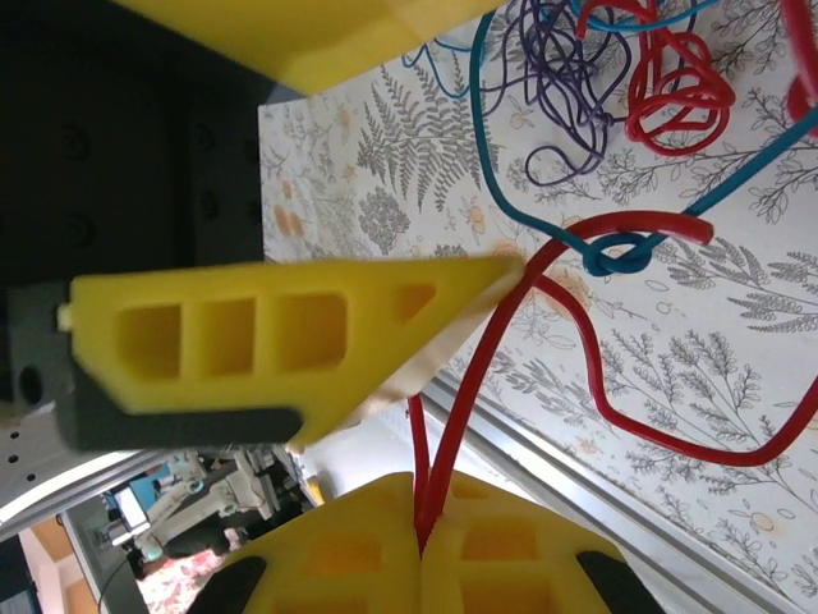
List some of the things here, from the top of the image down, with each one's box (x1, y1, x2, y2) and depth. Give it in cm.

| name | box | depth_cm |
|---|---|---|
| blue rope | [570, 0, 720, 33] | 19.4 |
| purple rope | [482, 0, 631, 187] | 23.0 |

